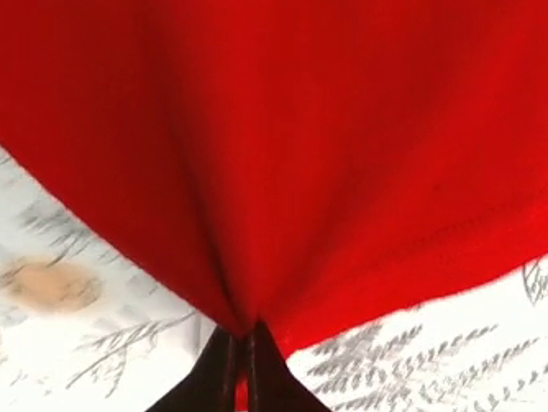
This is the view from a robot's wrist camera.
Estimate how far from the lens pixel (181, 102) is.
(A) 54 mm (B) 26 mm (C) 112 mm
C
Camera-to-pixel (107, 127) range?
(A) 62 mm (B) 116 mm
B
Estimate how far from the lens pixel (264, 266) is.
(A) 236 mm (B) 136 mm (C) 411 mm (D) 78 mm
B
Work out whether pixel (310, 137) or pixel (13, 15) is the more distant one.
(A) pixel (310, 137) (B) pixel (13, 15)
A
Guess how far pixel (50, 242) is from the lens.
(A) 135 mm (B) 63 mm
A
what is distance between pixel (181, 102) and pixel (107, 127)
(A) 15 mm (B) 51 mm (C) 27 mm
A
Along the viewing direction, how far away is pixel (256, 143)?
(A) 987 mm (B) 117 mm (C) 239 mm (D) 485 mm
B
Compute the norm of the vector from pixel (310, 137) to pixel (50, 242).
(A) 60 mm (B) 87 mm
A
